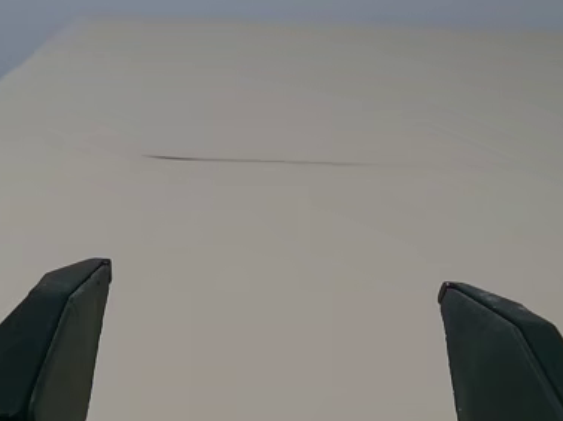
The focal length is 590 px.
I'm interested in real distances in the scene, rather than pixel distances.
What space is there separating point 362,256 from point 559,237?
110 millimetres

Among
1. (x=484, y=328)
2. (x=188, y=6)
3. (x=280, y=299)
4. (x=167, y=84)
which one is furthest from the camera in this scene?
(x=188, y=6)

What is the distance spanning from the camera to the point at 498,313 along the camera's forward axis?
100 millimetres

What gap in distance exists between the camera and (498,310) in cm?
10.1

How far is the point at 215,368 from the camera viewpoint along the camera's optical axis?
0.23 meters

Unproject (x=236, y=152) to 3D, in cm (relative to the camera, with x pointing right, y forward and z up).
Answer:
(-3.4, 43.8, 4.2)

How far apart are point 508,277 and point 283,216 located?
12.7 cm

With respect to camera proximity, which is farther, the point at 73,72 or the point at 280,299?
the point at 73,72

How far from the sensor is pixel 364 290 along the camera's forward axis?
0.928 ft

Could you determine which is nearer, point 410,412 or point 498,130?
point 410,412

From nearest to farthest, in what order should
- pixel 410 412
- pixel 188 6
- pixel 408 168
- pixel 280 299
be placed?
pixel 410 412 < pixel 280 299 < pixel 408 168 < pixel 188 6

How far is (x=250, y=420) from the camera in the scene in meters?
0.21

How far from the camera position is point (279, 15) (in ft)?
2.88

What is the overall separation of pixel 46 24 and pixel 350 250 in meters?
0.80

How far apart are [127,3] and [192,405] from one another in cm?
81.4

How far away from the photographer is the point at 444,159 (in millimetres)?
426

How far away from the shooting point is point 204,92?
574mm

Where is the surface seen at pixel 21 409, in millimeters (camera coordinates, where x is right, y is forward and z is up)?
(-34, 71, -26)

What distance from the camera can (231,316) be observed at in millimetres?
262

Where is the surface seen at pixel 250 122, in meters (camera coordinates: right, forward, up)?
(-0.026, 0.499, 0.072)

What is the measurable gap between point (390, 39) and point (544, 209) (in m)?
0.47

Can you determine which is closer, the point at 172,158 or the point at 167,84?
the point at 172,158

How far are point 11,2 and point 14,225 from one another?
729mm
